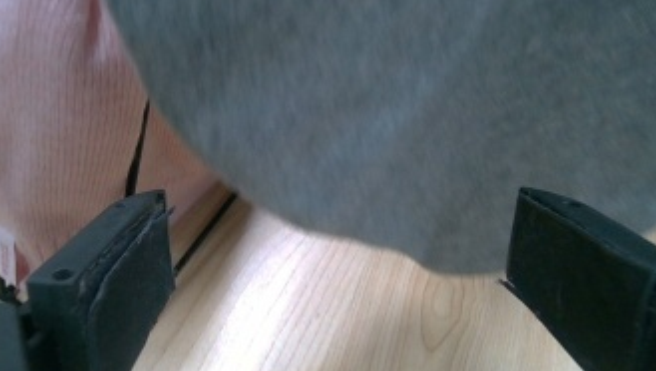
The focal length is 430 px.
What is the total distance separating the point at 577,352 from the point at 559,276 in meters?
0.01

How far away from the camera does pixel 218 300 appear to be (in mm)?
222

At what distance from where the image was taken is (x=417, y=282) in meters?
0.25

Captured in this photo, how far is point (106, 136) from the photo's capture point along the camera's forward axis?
0.12 m

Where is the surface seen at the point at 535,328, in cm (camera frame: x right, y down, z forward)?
(11.4, 7.9, 24.8)

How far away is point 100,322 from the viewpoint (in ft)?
0.22

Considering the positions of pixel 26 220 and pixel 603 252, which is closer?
pixel 603 252

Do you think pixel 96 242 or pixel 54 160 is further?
pixel 54 160

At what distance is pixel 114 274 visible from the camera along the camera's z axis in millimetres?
70

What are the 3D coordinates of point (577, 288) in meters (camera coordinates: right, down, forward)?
(0.044, 0.018, 0.080)

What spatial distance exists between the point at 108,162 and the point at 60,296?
8.3 centimetres

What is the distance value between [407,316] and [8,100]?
204 millimetres

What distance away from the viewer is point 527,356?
236mm

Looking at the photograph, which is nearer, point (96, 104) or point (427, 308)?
point (96, 104)

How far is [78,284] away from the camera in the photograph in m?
0.06

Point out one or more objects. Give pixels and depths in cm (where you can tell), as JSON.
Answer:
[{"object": "grey cloth", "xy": [429, 88]}, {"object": "pink cloth", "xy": [30, 118], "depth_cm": 11.5}]

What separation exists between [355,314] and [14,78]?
0.608ft

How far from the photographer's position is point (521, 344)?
0.788 feet
